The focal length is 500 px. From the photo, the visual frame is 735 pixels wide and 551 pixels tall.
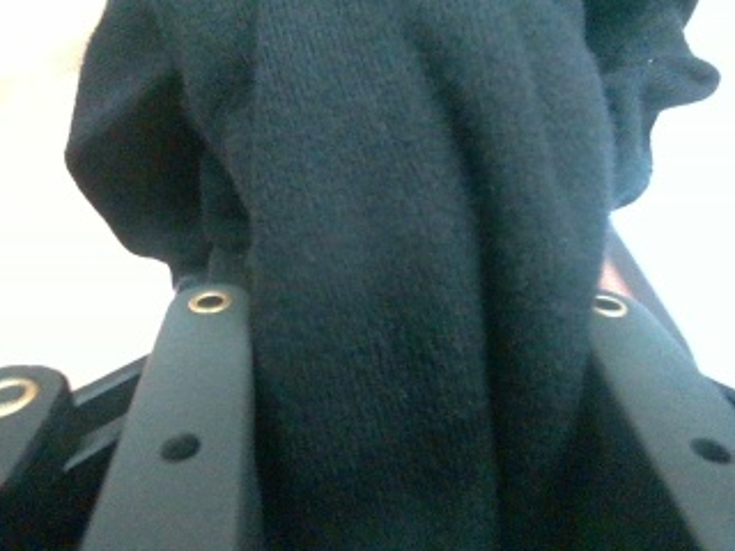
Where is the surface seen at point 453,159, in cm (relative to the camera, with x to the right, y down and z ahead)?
(1.1, -1.5, 6.6)

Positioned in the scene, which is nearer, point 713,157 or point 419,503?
point 419,503

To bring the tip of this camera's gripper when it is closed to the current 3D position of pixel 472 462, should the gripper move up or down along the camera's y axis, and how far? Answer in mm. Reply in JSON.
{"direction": "down", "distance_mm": 30}

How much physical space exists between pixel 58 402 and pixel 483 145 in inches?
2.56

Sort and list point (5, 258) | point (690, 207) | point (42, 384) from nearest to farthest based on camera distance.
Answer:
point (42, 384), point (5, 258), point (690, 207)

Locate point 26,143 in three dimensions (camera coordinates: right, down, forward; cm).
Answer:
(-14.3, -5.5, 20.2)

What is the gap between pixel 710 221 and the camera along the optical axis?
10.86 inches

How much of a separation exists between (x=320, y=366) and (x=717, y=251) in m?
0.28

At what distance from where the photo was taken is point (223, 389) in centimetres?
6.3

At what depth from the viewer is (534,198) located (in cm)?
6.5

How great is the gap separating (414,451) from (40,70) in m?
0.23

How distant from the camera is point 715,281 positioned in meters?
0.27

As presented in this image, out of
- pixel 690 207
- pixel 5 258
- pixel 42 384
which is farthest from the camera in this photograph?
pixel 690 207

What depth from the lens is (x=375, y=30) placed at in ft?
0.21

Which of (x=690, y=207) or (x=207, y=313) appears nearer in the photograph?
(x=207, y=313)

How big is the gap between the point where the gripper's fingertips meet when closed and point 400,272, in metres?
0.04

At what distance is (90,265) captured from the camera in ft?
0.65

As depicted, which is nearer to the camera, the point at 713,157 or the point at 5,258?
the point at 5,258

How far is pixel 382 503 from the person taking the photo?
68mm

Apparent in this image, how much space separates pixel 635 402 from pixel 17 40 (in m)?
0.26

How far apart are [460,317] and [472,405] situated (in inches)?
0.47

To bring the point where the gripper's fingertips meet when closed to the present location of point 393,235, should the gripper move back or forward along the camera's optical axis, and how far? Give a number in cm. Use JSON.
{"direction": "back", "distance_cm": 4.2}

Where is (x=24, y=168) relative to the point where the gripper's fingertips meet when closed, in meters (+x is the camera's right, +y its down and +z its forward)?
(-0.143, -0.040, 0.092)

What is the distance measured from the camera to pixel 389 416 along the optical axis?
6.6cm

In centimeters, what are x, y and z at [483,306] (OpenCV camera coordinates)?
(1.5, 0.4, 6.8)

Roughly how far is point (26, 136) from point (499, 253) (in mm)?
218

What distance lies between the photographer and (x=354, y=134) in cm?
6.6
